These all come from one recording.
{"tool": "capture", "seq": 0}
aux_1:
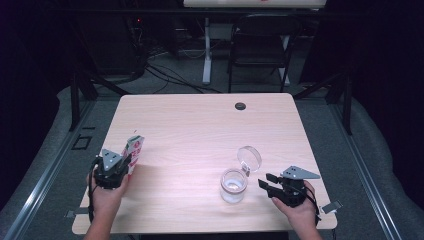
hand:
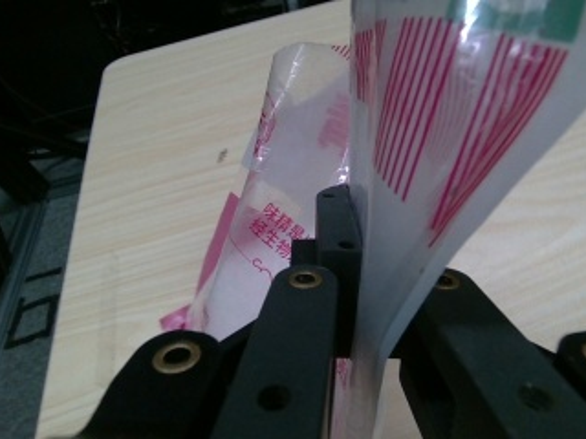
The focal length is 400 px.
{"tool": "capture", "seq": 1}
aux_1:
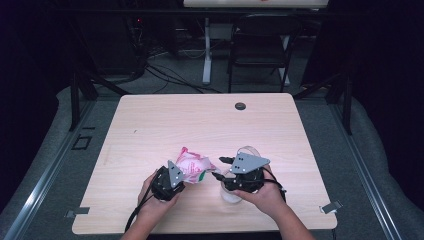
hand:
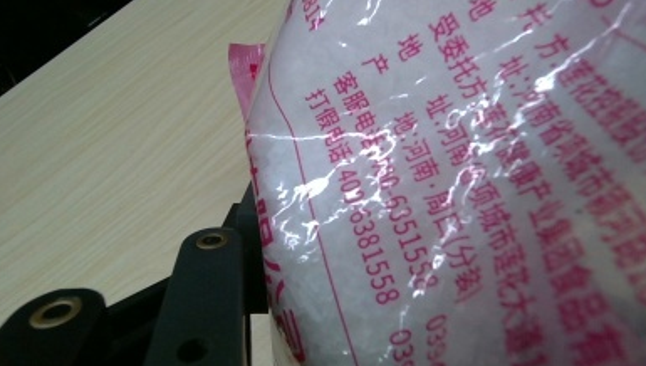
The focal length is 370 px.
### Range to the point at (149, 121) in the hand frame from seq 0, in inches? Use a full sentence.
The camera depth at the point at (149, 121) in the hand frame from seq 0 is 14.1 inches.

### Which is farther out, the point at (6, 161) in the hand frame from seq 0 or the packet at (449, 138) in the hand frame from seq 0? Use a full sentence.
Given the point at (6, 161) in the hand frame from seq 0 and the packet at (449, 138) in the hand frame from seq 0, the farther one from the lens is the point at (6, 161) in the hand frame from seq 0.

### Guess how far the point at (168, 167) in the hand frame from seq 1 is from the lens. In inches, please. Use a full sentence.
Measured from the camera, the point at (168, 167) in the hand frame from seq 1 is 9.8 inches away.

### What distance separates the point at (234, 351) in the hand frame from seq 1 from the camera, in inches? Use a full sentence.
Seen from the camera, the point at (234, 351) in the hand frame from seq 1 lies at a depth of 2.0 inches.

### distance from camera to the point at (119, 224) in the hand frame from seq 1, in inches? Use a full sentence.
From the lens, the point at (119, 224) in the hand frame from seq 1 is about 9.3 inches away.

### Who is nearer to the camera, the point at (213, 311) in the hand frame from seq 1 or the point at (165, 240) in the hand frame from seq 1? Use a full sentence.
Comparing how far the point at (213, 311) in the hand frame from seq 1 and the point at (165, 240) in the hand frame from seq 1 are from the camera, the nearer is the point at (213, 311) in the hand frame from seq 1.

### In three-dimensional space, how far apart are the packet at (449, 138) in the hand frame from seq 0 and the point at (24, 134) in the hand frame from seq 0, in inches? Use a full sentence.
In the real scene, the packet at (449, 138) in the hand frame from seq 0 and the point at (24, 134) in the hand frame from seq 0 are separated by 56.0 inches, point to point.

